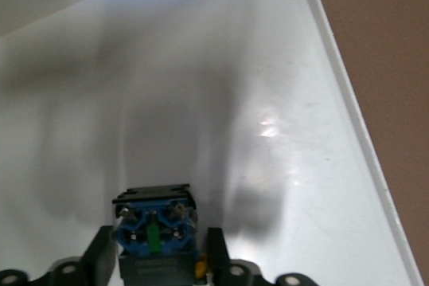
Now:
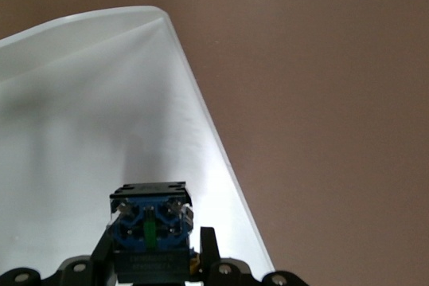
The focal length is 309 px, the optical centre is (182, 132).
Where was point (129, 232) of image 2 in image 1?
moved
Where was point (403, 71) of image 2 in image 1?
out of view
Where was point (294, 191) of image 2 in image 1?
out of view
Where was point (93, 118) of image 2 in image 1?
[148, 99]
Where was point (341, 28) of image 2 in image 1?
out of view
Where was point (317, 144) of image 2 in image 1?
out of view
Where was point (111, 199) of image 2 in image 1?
moved
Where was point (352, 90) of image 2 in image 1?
out of view
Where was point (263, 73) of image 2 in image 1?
[413, 29]
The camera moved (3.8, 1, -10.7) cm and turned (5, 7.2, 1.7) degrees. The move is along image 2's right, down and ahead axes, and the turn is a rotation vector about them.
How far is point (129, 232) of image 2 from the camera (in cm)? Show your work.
Match in image 1: it moved, so can't triangulate
Depth by eye ≈ 13.2 cm
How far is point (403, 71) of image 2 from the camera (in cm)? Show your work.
Match in image 1: out of view, so can't triangulate
Depth by eye ≈ 33.9 cm
